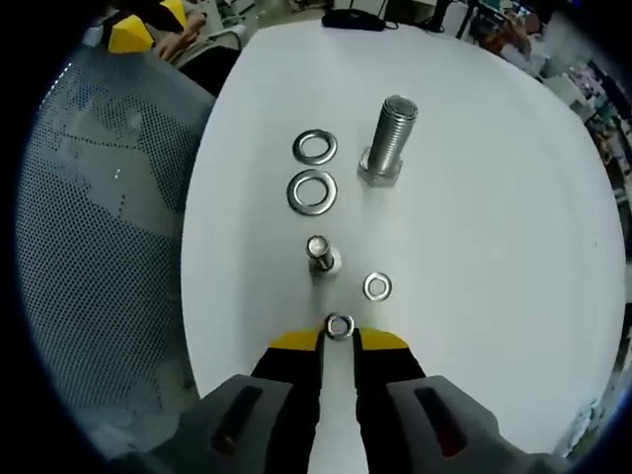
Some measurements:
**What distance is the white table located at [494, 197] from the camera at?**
Approx. 15.6 cm.

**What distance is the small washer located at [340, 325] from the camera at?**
Approx. 13.3 cm.

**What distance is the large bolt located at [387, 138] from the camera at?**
Approx. 10.8 cm.

